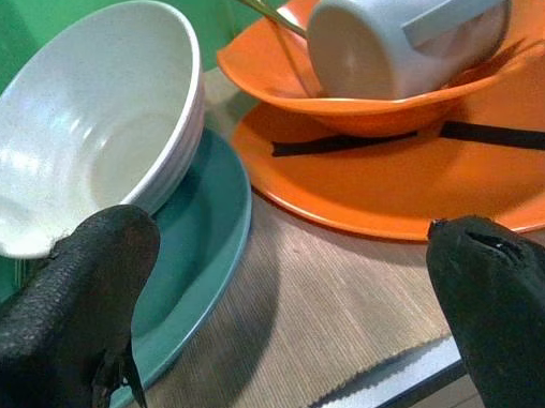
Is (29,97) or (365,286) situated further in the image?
(29,97)

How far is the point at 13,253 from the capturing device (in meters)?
0.190

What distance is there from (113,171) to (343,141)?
14.0cm

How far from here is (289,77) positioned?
28.5 centimetres

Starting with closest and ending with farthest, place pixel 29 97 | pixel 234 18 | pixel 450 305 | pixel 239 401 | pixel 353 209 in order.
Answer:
pixel 450 305 → pixel 239 401 → pixel 353 209 → pixel 29 97 → pixel 234 18

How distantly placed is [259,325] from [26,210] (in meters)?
0.149

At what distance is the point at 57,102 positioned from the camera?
0.269m

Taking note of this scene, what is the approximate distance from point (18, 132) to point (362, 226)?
211 mm

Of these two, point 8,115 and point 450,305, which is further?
point 8,115

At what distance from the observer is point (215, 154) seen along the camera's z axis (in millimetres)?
243

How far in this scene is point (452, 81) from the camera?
0.220 metres

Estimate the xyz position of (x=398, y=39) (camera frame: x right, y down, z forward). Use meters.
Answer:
(0.056, -0.074, 0.196)

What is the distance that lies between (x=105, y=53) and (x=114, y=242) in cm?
22.1

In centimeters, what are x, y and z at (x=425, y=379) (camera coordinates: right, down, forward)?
(5.5, 6.4, 16.2)

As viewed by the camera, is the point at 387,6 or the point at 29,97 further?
the point at 29,97

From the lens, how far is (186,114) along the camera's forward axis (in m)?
0.180

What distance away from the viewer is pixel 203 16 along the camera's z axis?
0.365 metres

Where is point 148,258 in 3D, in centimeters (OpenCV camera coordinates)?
(-2.7, 1.2, 9.5)

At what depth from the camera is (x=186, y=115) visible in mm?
180

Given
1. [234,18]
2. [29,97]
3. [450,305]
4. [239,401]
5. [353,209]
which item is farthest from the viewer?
[234,18]

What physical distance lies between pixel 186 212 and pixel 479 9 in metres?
0.165

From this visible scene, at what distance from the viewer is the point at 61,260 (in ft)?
0.222

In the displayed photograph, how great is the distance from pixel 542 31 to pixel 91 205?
9.78 inches
